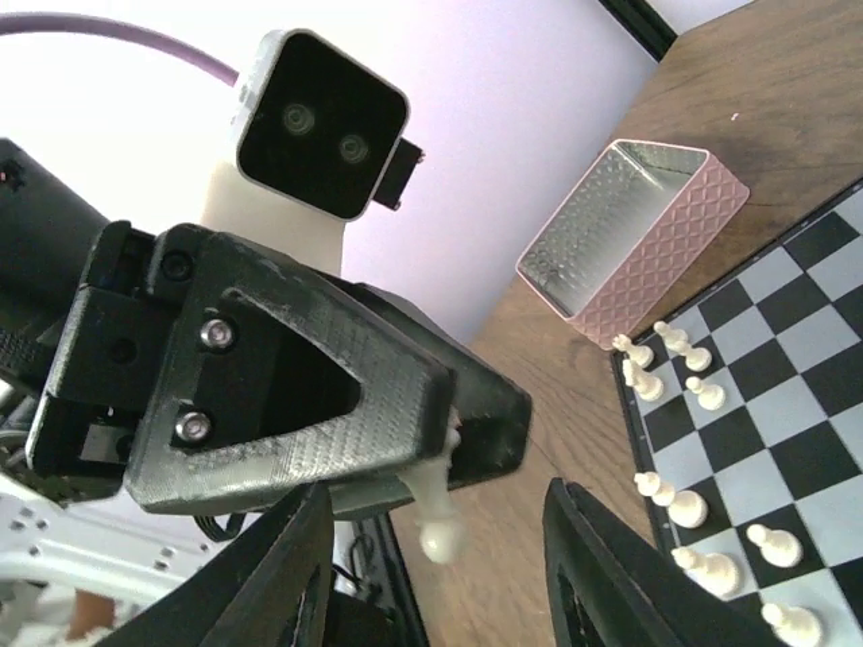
the cream-white pawn at (780, 546) span across ... 0.6 inches
